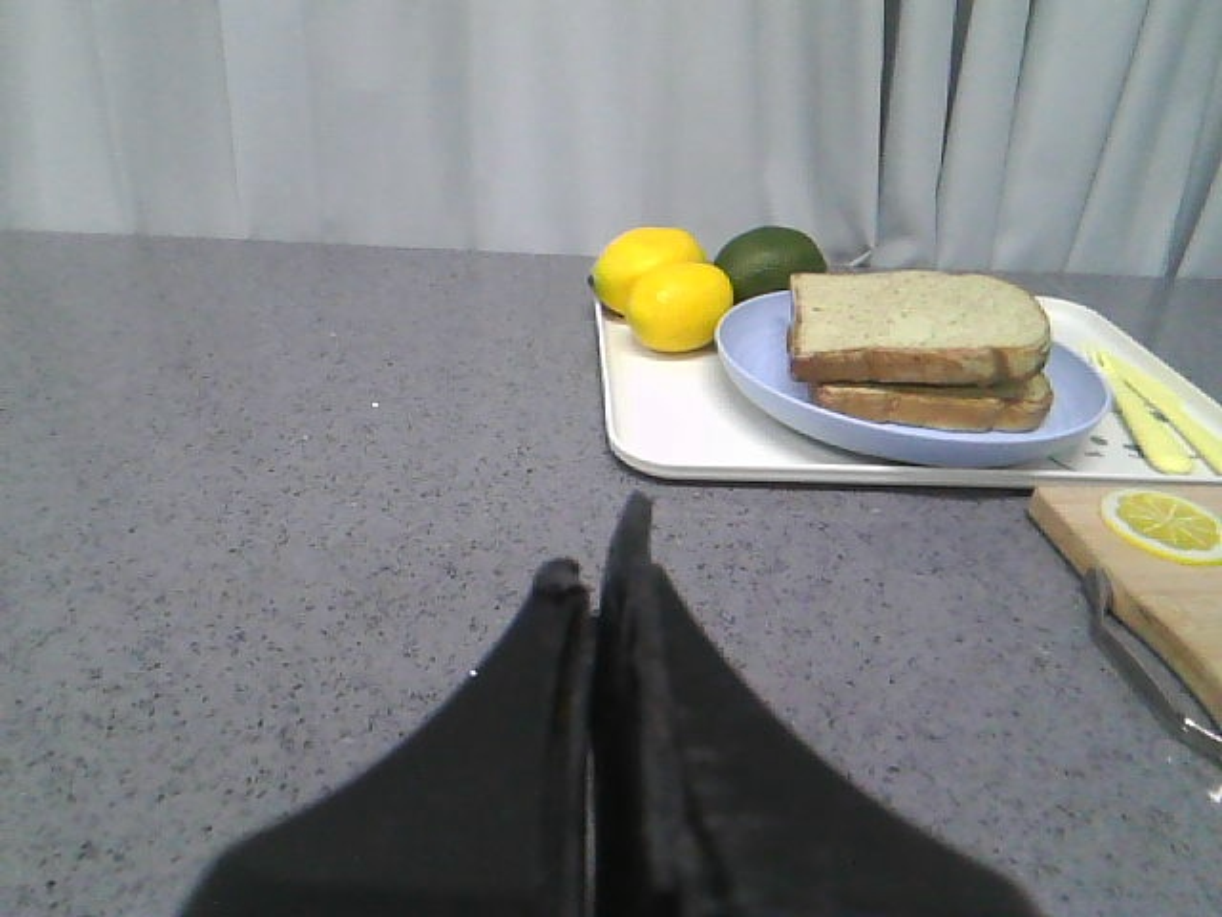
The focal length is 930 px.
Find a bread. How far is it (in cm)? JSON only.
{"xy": [888, 325], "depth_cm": 54.3}
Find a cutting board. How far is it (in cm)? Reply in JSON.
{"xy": [1169, 602], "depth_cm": 39.5}
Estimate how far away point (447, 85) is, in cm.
73.3
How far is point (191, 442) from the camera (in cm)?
49.1
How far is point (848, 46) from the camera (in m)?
0.724
